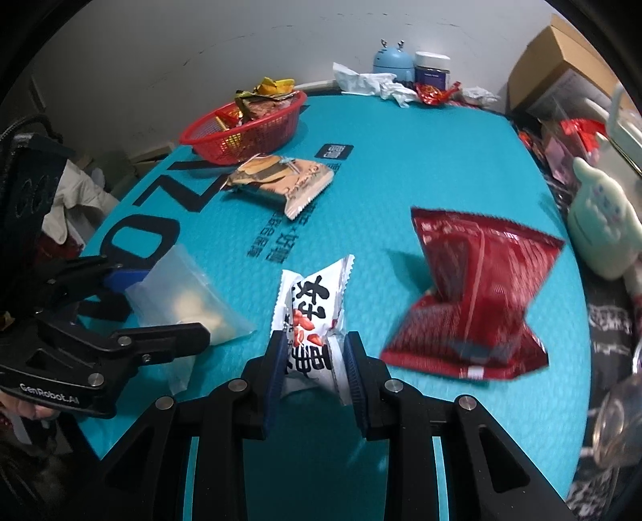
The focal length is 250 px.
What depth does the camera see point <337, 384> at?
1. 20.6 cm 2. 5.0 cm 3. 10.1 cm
3. 10.1 cm
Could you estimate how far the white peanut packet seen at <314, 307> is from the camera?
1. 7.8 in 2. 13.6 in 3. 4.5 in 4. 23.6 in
3. 4.5 in
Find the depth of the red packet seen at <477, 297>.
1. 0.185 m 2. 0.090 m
2. 0.090 m
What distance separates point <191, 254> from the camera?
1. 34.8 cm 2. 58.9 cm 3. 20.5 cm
3. 20.5 cm
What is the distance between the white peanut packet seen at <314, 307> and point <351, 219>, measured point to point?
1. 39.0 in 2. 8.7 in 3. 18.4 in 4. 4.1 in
4. 4.1 in
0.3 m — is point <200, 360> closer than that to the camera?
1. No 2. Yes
2. Yes
